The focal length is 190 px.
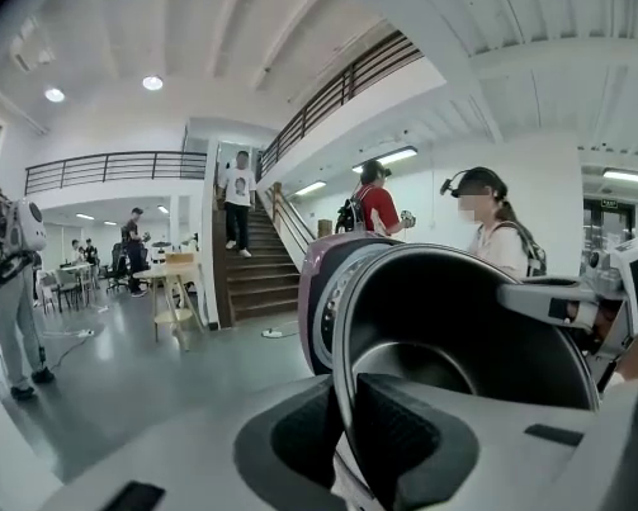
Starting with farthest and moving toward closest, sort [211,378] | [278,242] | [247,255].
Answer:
1. [278,242]
2. [247,255]
3. [211,378]

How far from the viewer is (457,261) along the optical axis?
14.8cm

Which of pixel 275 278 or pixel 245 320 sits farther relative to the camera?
pixel 275 278

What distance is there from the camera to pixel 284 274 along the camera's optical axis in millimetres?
3158

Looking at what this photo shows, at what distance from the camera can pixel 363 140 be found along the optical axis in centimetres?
270.0

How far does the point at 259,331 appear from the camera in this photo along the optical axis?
2008 millimetres

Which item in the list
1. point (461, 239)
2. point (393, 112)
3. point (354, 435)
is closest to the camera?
point (354, 435)

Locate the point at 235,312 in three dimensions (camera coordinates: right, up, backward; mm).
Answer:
(-1043, -676, -2237)

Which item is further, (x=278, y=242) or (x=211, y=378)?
(x=278, y=242)

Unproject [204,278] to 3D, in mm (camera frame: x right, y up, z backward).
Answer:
(-1244, -220, -1966)

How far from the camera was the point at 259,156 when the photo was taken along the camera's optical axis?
5712mm

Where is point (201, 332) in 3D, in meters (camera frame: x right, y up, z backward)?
(-1.348, -0.821, -1.914)

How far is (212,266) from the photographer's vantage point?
1991mm

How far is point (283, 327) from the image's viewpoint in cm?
209.4

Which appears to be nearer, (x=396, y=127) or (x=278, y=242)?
(x=396, y=127)

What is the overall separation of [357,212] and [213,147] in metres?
1.869

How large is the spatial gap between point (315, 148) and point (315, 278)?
314.4 cm

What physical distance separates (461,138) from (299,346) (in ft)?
11.162

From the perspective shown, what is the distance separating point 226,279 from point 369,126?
2.394 metres

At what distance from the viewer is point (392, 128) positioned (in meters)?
2.328

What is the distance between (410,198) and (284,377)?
3.010m

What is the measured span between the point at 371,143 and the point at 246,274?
2.807 meters

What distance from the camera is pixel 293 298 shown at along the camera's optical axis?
2.786 metres
